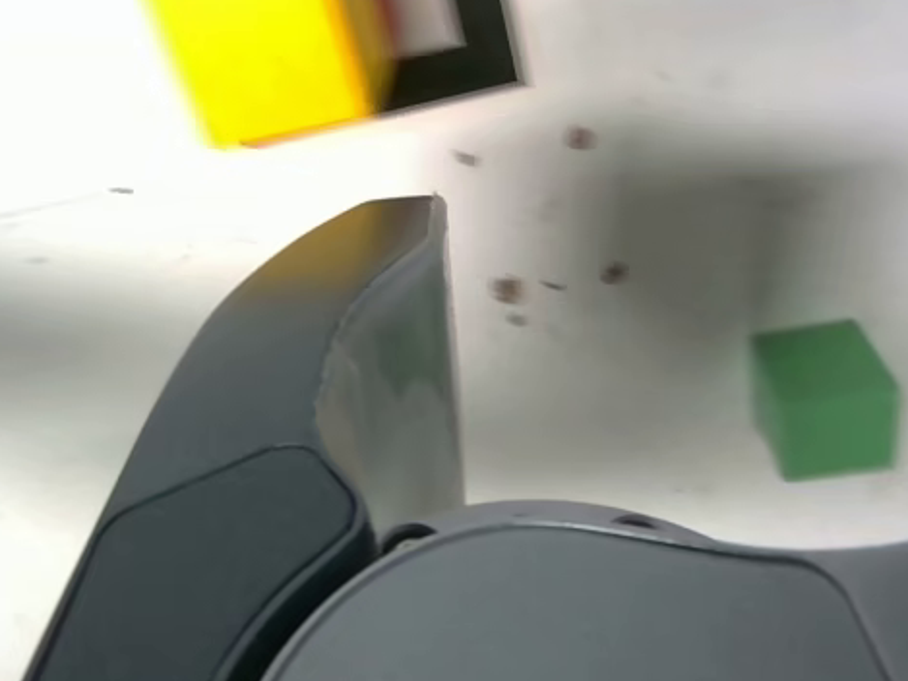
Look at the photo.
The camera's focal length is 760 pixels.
Taking the yellow cube at (277, 41) as the reference, is the green cube at (823, 387) closer or farther from the camera's point of view? Return JSON. -> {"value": "farther"}
With the gripper camera view in mind, would the green cube at (823, 387) be narrower than 0.04 m? Return JSON. -> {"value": false}
In the photo, does the green cube at (823, 387) lie right or left of the yellow cube at (277, 41)? Return JSON. -> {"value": "right"}
In the frame, which way do you look from the green cube at (823, 387) to find the yellow cube at (277, 41): down or up? Return JSON. -> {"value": "up"}
